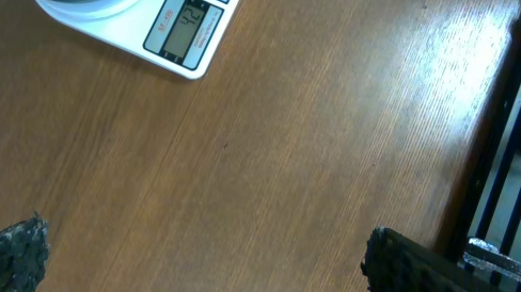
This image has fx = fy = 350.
Using the gripper's own axes, the move from the fingertips to the scale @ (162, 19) is forty-seven millimetres to the left, fourteen millimetres up and two hundred sixty-nine millimetres forward.
Using the gripper's own axes, the move from the fingertips to the display is nineteen millimetres to the left, fifteen millimetres up and two hundred seventy millimetres forward.
